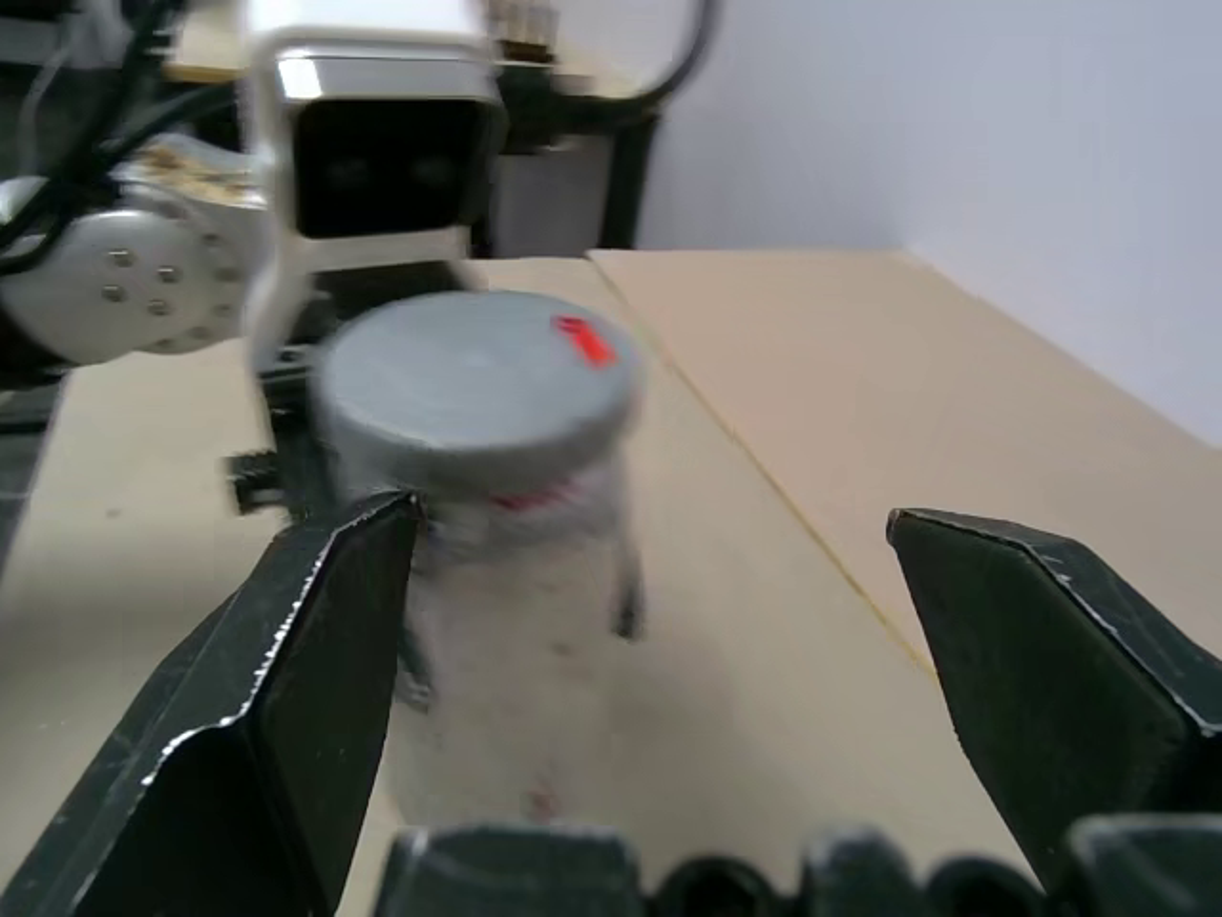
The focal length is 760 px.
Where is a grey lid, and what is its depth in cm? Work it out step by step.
Position in the image: (451, 392)
Opposite edges: (314, 393), (634, 393)
Span in pixels = 634 − 314 = 320 px
Physical span ≈ 5.1 cm
Depth = focal length × physical span ÷ span in pixels = 760 × 5.1 ÷ 320 = 12.1 cm
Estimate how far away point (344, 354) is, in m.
0.13
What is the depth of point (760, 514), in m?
0.42
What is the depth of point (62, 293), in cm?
21.7
